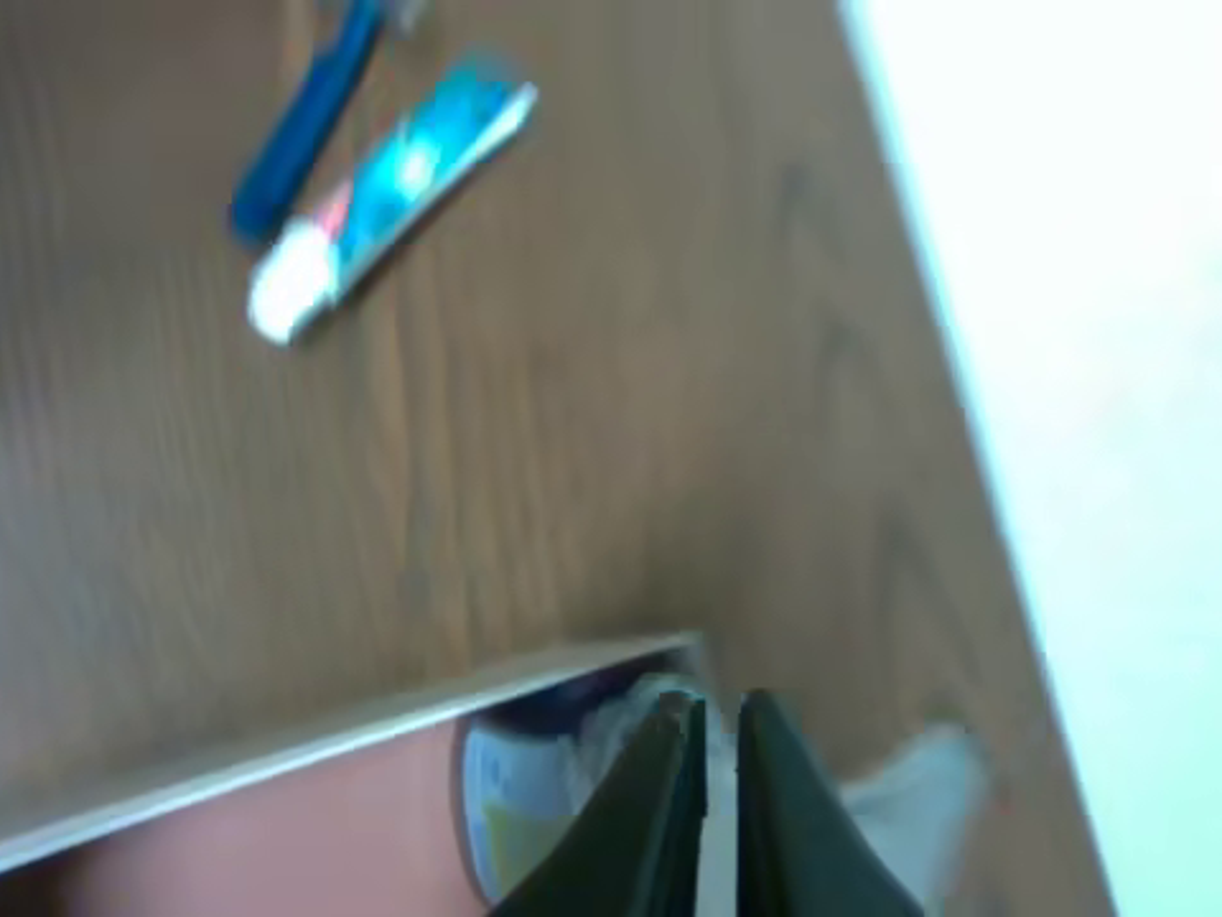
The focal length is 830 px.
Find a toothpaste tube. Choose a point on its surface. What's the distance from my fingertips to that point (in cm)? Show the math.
Where the fingertips would meet: at (711, 757), depth ≈ 9.5 cm
Toothpaste tube: at (332, 243), depth ≈ 26.8 cm
Forward = object depth - fingertip depth = 26.8 - 9.5 = 17.3 cm
Right of the fingertips ≈ -12.4 cm
Down from the fingertips ≈ -10.4 cm
Straight-line distance = √(forward² + right² + down²) = √(17.3² + (-12.4)² + (-10.4)²) = 23.7 cm
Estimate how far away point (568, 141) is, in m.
0.362
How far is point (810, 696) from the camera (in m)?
0.376
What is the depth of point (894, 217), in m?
0.496
